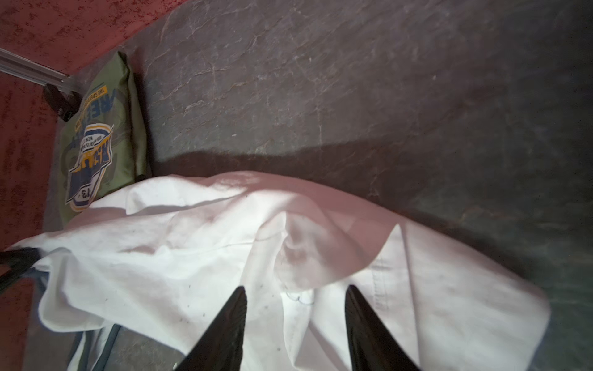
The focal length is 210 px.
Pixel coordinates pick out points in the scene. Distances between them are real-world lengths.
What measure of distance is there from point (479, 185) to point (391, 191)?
5.3cm

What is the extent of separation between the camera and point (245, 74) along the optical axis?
0.805 ft

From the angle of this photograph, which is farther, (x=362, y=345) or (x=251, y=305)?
(x=251, y=305)

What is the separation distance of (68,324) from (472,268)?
412mm

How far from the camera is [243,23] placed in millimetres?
255

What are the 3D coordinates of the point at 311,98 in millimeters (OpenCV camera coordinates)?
(18, -76, 203)

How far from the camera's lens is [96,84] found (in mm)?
352

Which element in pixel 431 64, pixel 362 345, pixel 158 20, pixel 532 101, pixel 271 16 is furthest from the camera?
pixel 158 20

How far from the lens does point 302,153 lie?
0.201 m

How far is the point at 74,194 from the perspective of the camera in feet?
1.181

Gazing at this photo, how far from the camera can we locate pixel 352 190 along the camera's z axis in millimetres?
176

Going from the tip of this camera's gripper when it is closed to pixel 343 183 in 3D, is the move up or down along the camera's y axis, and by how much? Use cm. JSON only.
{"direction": "up", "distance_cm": 4.9}

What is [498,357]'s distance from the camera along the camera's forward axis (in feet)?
0.375

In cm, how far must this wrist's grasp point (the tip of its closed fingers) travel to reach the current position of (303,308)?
6.9

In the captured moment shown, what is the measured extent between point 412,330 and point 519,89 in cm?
16.0

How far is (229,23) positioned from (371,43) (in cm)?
19.0

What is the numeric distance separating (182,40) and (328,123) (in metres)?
0.273

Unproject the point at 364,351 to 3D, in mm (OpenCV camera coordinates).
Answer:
(22, 50, 65)

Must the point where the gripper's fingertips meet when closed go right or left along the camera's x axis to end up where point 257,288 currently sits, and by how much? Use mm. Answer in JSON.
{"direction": "left", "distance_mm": 27}

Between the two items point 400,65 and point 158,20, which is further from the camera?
point 158,20

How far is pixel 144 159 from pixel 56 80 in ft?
1.724

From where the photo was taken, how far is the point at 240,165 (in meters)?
0.235

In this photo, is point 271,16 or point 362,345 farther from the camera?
point 271,16

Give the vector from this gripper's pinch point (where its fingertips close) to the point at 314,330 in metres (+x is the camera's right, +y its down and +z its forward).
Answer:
(0.017, 0.056, 0.064)

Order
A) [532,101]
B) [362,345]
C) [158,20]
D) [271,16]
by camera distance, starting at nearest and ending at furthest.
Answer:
[362,345]
[532,101]
[271,16]
[158,20]

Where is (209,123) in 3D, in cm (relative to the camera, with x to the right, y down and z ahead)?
(-10.6, -6.9, 26.5)

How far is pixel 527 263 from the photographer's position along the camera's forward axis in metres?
0.125
